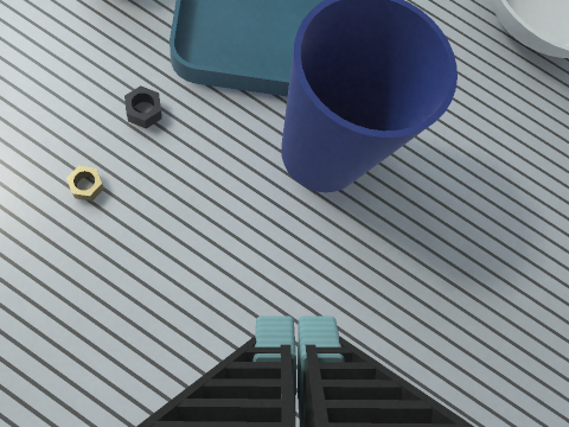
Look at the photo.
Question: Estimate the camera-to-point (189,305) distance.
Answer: 0.27 m

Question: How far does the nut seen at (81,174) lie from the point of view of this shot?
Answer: 0.28 m

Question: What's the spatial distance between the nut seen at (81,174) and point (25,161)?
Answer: 0.03 m

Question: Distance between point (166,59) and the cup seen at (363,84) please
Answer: 0.12 m

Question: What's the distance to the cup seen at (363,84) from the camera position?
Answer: 0.28 m

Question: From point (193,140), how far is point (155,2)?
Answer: 0.10 m

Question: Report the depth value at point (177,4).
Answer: 0.31 m

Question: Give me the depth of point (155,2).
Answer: 0.32 m

